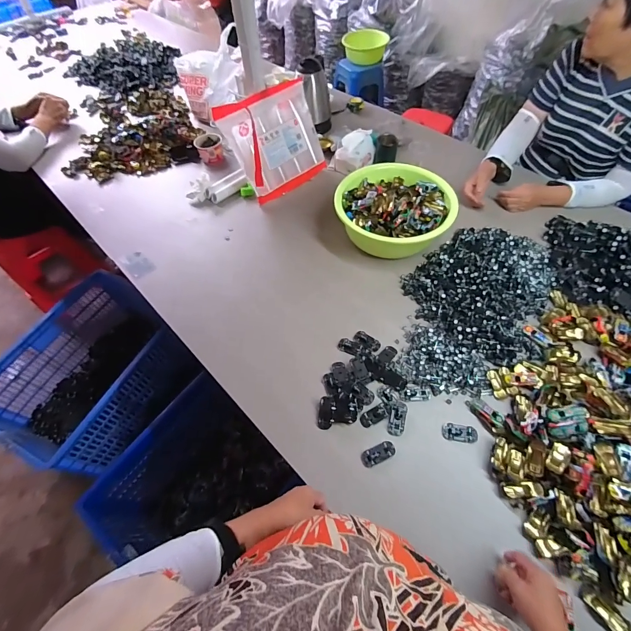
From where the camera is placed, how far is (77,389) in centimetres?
138.1

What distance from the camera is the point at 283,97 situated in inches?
38.39

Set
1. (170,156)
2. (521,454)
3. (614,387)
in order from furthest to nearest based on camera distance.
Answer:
(170,156)
(614,387)
(521,454)

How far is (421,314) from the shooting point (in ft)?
2.68

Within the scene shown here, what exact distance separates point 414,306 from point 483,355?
19.5 centimetres

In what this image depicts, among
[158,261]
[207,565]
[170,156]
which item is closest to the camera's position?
[207,565]

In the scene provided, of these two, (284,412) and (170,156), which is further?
(170,156)

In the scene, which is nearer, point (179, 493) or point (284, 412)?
point (284, 412)

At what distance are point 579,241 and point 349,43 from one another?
219.1 centimetres

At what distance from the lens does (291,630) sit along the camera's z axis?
0.20 metres

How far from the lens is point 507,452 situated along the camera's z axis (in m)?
0.64

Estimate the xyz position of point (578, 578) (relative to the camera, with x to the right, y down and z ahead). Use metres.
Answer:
(0.426, 0.425, 0.525)

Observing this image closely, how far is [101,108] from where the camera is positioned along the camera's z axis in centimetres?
138.5

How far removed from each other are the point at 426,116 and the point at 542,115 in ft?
2.95

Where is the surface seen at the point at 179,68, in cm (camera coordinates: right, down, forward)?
(-52.6, -95.2, 125.4)

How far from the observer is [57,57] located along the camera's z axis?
1686 millimetres

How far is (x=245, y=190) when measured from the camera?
3.493 feet

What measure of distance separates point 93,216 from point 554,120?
4.976ft

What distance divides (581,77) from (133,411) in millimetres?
1829

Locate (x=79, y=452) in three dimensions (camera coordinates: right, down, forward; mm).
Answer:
(-756, 440, 1035)

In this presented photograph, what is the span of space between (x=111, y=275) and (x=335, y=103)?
1.20 metres

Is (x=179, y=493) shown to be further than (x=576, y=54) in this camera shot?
Yes

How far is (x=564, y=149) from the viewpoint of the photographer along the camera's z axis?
1.08 m
